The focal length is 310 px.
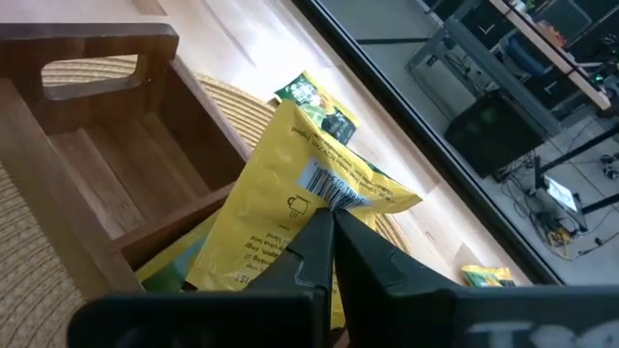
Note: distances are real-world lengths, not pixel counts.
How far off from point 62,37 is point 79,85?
0.037 metres

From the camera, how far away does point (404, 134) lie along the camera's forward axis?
1.152 feet

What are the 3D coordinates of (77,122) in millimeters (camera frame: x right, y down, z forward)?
(-113, -25, 154)

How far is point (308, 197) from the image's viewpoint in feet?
0.343

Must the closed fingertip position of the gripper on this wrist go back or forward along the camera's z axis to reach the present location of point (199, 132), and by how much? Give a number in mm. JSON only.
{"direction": "forward", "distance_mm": 60}

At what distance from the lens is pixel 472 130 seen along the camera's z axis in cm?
228.3

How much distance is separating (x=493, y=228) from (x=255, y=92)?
10.90 inches

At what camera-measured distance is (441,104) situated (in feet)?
8.773

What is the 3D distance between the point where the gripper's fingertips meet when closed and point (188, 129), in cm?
10.9

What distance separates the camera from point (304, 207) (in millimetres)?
105

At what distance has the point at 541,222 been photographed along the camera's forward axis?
7.826ft

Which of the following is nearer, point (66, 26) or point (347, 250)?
point (347, 250)

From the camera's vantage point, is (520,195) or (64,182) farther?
(520,195)

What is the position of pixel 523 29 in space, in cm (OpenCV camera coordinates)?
(145.1, -96.4, 210.0)

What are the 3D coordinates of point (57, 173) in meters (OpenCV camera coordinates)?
(-0.086, 0.000, 0.107)

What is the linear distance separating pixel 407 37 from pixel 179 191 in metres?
3.594

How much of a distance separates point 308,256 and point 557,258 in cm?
281.9

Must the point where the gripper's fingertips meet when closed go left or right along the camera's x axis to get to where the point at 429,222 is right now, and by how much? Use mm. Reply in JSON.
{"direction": "right", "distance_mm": 100}

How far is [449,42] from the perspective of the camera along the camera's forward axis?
2.699m

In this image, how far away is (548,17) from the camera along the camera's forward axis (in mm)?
2681

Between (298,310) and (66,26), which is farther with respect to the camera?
(66,26)

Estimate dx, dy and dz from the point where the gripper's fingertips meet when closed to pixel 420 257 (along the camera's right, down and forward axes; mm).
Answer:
(79, 49, 143)

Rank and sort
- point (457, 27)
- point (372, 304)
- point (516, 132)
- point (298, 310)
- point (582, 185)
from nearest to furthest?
point (298, 310)
point (372, 304)
point (516, 132)
point (457, 27)
point (582, 185)

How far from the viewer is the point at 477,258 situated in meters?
0.293

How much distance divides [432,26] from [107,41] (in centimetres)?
450.2

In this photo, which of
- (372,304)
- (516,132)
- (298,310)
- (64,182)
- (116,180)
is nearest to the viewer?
(298,310)

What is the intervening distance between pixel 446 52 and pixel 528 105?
913 mm
